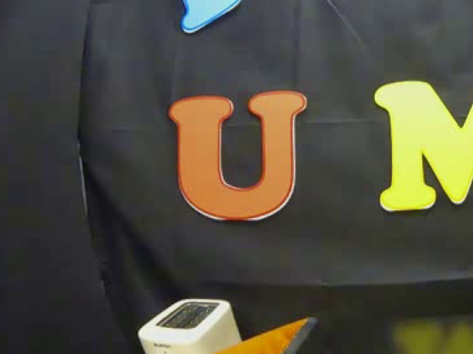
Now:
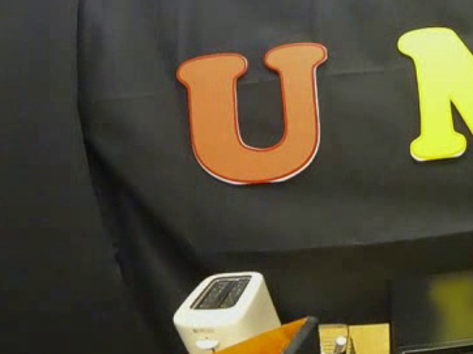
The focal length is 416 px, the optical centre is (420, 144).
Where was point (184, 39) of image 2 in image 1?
[178, 79]
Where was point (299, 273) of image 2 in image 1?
[269, 306]
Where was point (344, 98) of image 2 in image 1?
[320, 146]
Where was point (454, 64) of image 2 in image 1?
[428, 118]
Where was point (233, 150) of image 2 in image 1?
[215, 188]
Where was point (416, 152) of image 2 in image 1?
[385, 202]
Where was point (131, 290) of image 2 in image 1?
[113, 307]
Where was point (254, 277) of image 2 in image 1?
[221, 305]
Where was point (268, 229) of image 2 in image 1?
[243, 263]
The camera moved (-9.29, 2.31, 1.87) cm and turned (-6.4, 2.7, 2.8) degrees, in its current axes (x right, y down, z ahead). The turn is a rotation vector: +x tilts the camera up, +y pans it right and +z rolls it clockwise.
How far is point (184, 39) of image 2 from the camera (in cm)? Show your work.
Match in image 1: (178, 79)
Lens distortion: too large to triangulate
Estimated depth ≈ 72.4 cm
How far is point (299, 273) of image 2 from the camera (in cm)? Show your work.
Match in image 1: (269, 306)
Lens distortion: too large to triangulate
Estimated depth ≈ 75.2 cm
